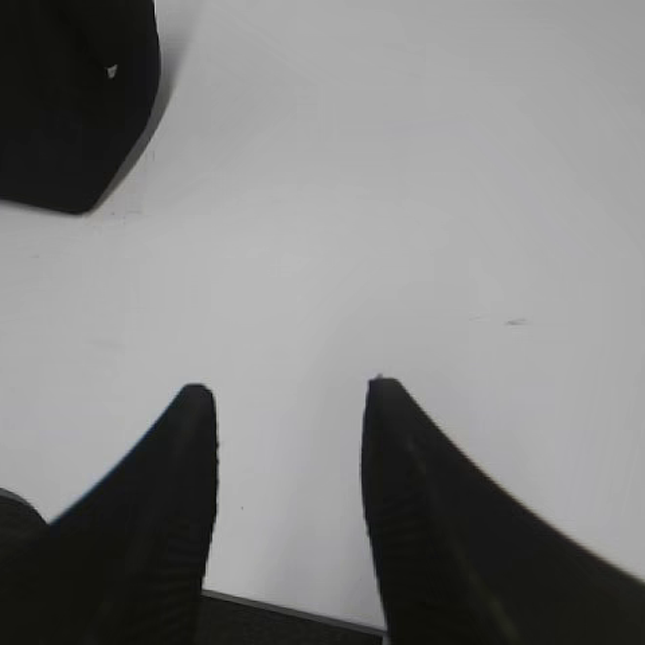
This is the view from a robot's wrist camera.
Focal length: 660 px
Determine if the end effector, advanced 5 in along its pointing direction, would still be short of the bag @ <32, 113>.
a. No
b. Yes
b. Yes
Is the bag @ <32, 113> located at the right of the gripper, in this picture?
a. No
b. Yes
a. No
